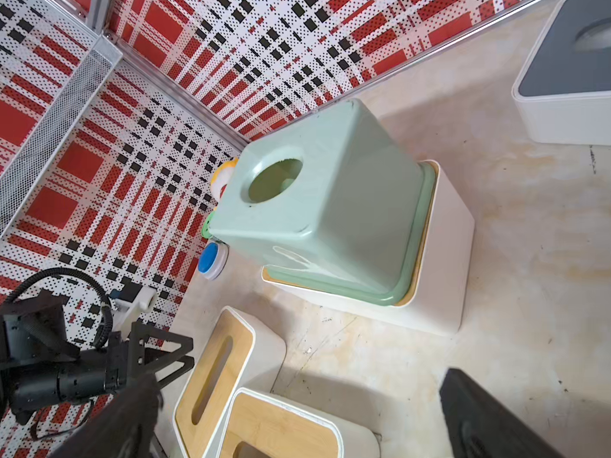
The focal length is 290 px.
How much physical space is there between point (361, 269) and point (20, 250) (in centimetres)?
74.6

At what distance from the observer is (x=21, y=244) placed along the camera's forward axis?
59.1cm

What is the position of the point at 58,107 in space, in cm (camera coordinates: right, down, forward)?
(-53.5, -24.5, 60.6)

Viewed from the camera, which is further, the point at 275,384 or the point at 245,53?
the point at 245,53

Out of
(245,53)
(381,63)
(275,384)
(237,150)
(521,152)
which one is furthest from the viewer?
(237,150)

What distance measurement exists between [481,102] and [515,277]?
0.223 metres

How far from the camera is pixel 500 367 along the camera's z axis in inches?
9.82

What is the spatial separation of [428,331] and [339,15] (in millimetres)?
517

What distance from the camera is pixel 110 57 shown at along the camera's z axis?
2.160 feet

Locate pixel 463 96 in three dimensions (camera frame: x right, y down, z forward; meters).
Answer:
(0.214, -0.168, 0.404)

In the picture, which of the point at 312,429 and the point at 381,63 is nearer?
the point at 312,429

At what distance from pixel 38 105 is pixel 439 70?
810 mm

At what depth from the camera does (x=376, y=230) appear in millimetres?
217

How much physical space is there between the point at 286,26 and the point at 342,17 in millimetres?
112

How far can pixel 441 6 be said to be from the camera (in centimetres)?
47.7

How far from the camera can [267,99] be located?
2.491ft

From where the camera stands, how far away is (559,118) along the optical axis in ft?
0.873

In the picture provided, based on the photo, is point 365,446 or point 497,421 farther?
point 365,446

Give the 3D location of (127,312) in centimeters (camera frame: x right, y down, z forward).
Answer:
(-25.8, 11.2, 41.3)

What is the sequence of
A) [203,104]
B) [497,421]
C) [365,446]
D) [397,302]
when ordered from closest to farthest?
[497,421] → [397,302] → [365,446] → [203,104]

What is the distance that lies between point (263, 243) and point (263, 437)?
0.211m

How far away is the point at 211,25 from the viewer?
1.993ft

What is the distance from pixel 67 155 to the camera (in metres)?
0.647
